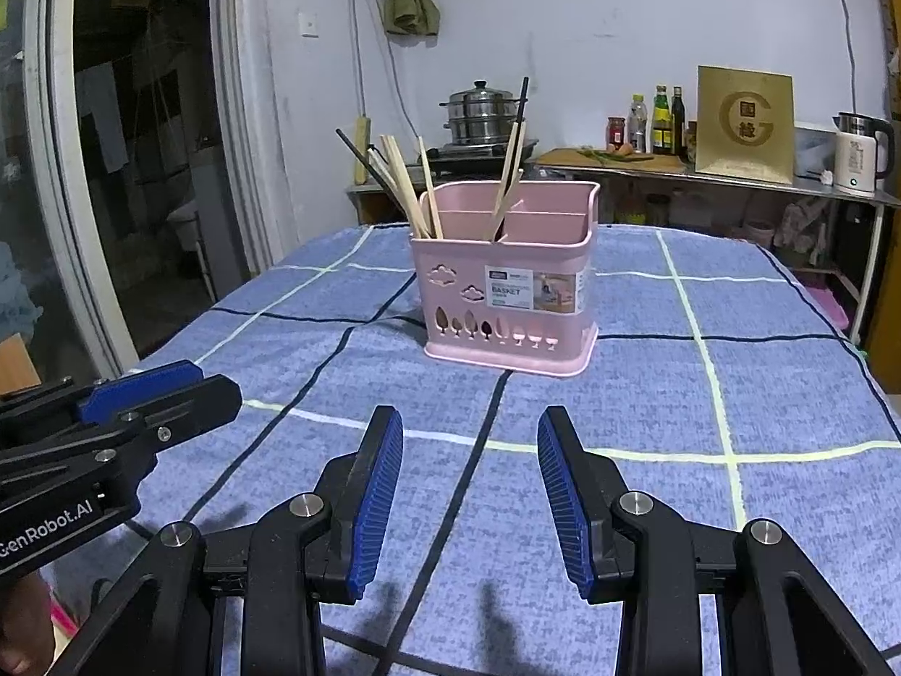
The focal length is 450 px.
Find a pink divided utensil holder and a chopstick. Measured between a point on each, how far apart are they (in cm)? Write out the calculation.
Pink divided utensil holder: at (535, 271), depth ≈ 32.6 cm
Chopstick: at (435, 218), depth ≈ 38.7 cm
Offset across the image ≈ 9.4 cm
Depth offset = 38.7 - 32.6 = 6.1 cm
Total distance = √(offset across the image² + depth offset²) = √(9.4² + 6.1²) = 11.2 cm
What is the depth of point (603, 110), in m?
1.50
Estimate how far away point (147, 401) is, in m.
0.12
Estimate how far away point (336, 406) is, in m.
0.34
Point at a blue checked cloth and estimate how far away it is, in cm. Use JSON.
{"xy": [724, 398], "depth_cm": 29.2}
